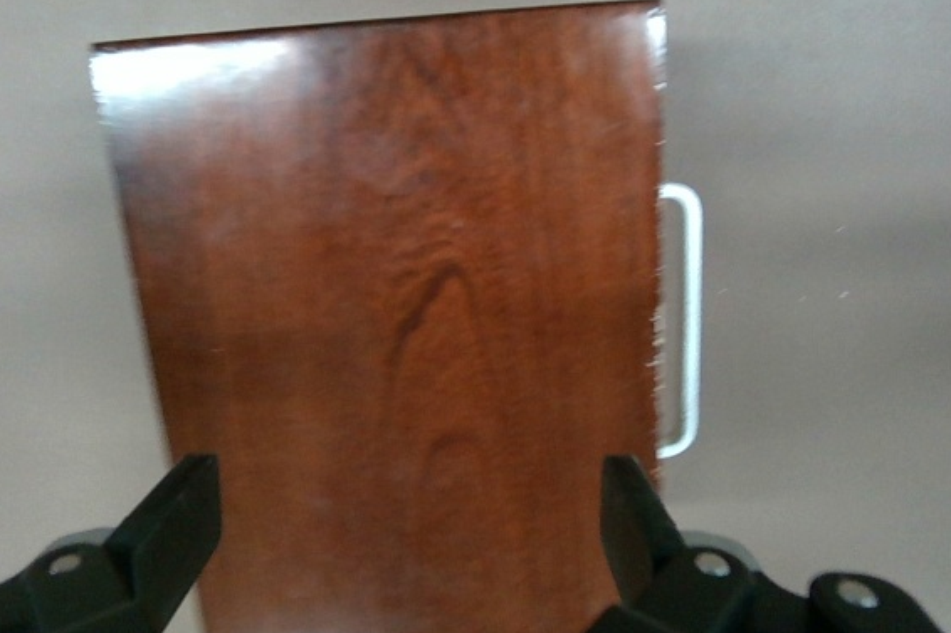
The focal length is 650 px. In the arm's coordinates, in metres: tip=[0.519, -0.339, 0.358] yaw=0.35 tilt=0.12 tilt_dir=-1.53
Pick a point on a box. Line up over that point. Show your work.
Box: pixel (414, 319)
Spot straight below the gripper: (440, 305)
Error right in the image ≈ -0.014 m
Error up in the image ≈ -0.008 m
Image right, in the arm's axes = (cos(yaw), sin(yaw)) = (cos(0.35), sin(0.35)) = (0.939, 0.343)
Image up, in the arm's axes = (-sin(yaw), cos(yaw)) = (-0.343, 0.939)
Move = error right × image right + error up × image up = -0.014 × (0.939, 0.343) + (-0.008) × (-0.343, 0.939) = (-0.010, -0.012) m
Goal = tip + move = (0.519, -0.339) + (-0.010, -0.012) = (0.509, -0.351) m
Length of the move = √((-0.010)² + (-0.012)²) = 0.016 m
Lined up to begin with (within 0.02 m)? 0.016 < 0.02, so yes
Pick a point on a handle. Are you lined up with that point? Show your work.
Handle: pixel (693, 321)
Spot straight below the gripper: (440, 305)
Error right in the image ≈ 0.195 m
Error up in the image ≈ -0.082 m
Image right, in the arm's axes = (cos(yaw), sin(yaw)) = (cos(0.35), sin(0.35)) = (0.939, 0.343)
Image up, in the arm's axes = (-sin(yaw), cos(yaw)) = (-0.343, 0.939)
Move = error right × image right + error up × image up = 0.195 × (0.939, 0.343) + (-0.082) × (-0.343, 0.939) = (0.211, -0.010) m
Goal = tip + move = (0.519, -0.339) + (0.211, -0.010) = (0.730, -0.349) m
Length of the move = √(0.211² + (-0.010)²) = 0.211 m
Lined up (within 0.02 m)? 0.211 ≥ 0.02, so no
